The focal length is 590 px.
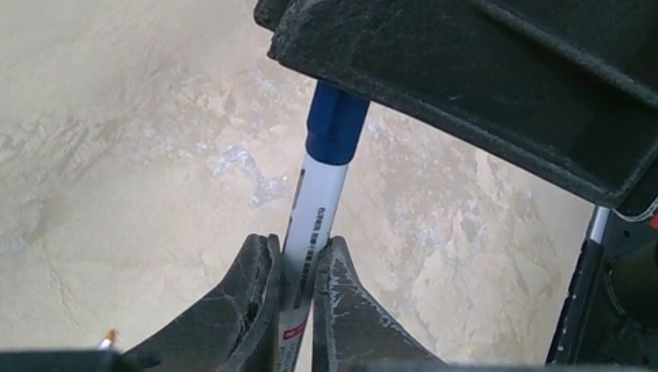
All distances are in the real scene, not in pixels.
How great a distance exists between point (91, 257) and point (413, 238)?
0.768 feet

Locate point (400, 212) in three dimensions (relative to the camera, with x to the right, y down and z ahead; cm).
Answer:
(5.7, 2.0, 46.8)

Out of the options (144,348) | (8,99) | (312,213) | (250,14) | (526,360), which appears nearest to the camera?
(144,348)

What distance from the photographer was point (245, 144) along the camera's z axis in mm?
454

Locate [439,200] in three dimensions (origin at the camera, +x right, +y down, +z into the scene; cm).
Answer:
(9.1, 1.1, 48.5)

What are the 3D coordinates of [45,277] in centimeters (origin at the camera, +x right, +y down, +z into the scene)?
(-17.7, 5.7, 37.0)

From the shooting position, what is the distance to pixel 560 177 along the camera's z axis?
0.123 metres

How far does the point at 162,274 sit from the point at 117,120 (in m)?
0.123

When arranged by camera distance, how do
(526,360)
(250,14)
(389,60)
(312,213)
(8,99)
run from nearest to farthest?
(389,60)
(312,213)
(8,99)
(526,360)
(250,14)

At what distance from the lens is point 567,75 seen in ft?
0.390

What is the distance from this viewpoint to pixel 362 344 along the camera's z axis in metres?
0.080

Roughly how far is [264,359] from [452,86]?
63 mm

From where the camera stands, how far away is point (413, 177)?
1.599ft

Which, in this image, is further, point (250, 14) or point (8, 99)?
point (250, 14)

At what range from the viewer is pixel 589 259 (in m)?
0.494

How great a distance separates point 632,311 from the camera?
45.5 cm

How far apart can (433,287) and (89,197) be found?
0.256 m

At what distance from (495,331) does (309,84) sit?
9.75 inches

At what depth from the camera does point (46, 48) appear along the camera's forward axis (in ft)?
1.441

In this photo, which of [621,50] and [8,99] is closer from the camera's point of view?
[621,50]

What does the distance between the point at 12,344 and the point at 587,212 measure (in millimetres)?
461

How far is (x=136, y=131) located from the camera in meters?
0.432

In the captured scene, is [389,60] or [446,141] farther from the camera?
[446,141]
